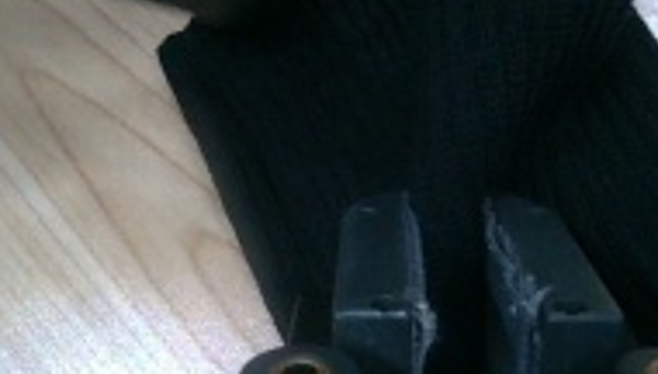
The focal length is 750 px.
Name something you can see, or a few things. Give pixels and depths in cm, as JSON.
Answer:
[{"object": "sock", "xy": [486, 19], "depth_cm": 10.1}]

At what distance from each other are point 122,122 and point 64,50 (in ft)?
0.070

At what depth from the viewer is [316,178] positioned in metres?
0.109

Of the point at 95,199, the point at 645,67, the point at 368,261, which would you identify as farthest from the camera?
the point at 95,199

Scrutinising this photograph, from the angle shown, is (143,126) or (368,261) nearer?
(368,261)

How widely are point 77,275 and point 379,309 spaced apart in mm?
75

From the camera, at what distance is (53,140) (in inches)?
5.53

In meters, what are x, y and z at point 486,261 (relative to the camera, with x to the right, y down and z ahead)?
(0.020, 0.009, 0.094)

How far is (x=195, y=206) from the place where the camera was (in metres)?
0.130

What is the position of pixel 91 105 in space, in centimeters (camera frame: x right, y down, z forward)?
(-4.3, -1.5, 14.1)

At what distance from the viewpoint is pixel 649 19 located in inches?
4.88

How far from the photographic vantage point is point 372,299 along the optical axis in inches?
2.92

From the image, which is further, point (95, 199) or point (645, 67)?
point (95, 199)

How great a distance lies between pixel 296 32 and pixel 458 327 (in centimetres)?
5.2

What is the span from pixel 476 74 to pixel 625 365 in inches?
1.79

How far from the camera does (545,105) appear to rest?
101mm

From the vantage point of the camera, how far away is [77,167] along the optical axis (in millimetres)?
137

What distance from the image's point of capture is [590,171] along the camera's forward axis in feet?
0.330
